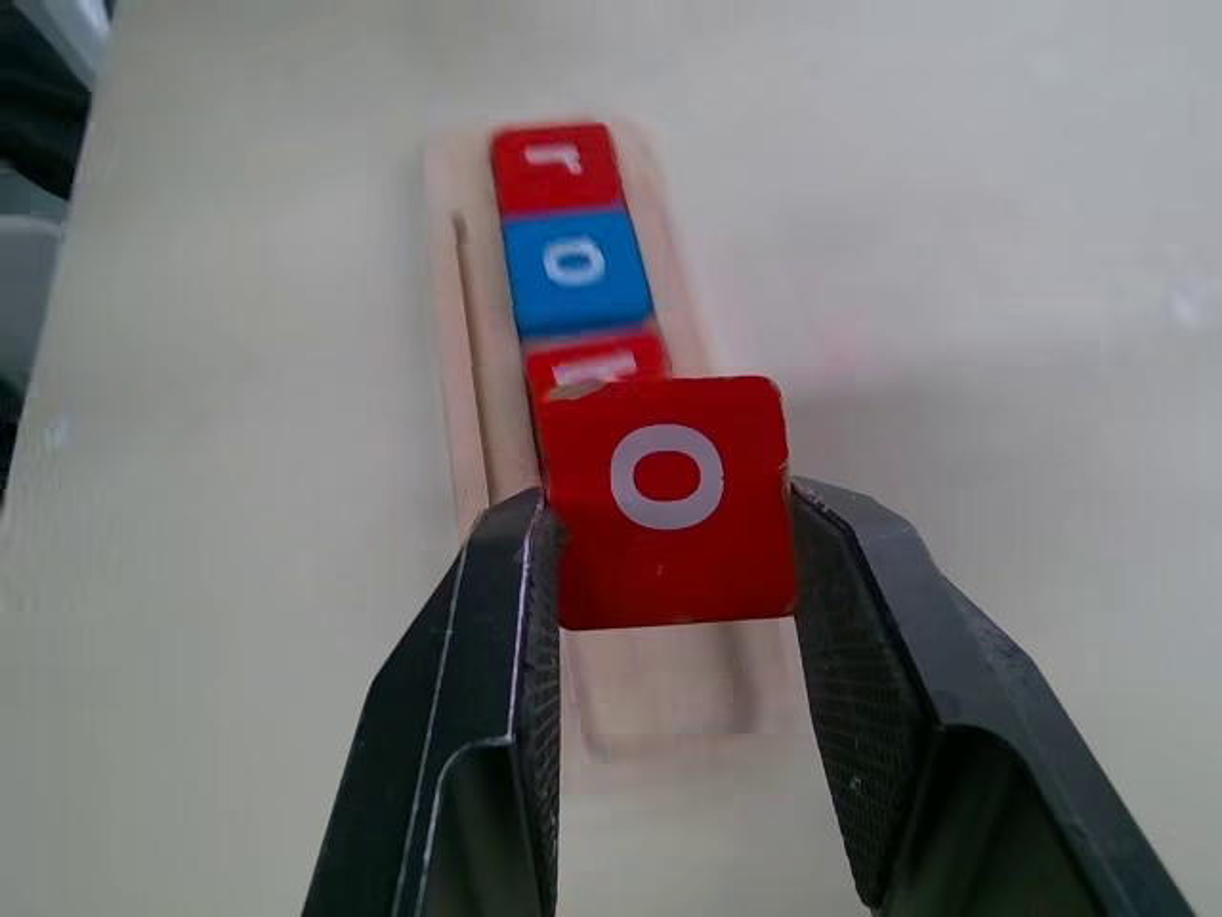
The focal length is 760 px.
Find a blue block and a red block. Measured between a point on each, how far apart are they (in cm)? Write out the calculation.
Blue block: at (579, 281), depth ≈ 17.6 cm
Red block: at (669, 486), depth ≈ 9.8 cm
Offset in the image plane ≈ 4.7 cm
Depth offset = 17.6 - 9.8 = 7.8 cm
Total distance = √(offset in the image plane² + depth offset²) = √(4.7² + 7.8²) = 9.1 cm
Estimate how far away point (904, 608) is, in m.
0.066
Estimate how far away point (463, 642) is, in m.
0.066
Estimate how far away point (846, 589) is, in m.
0.074
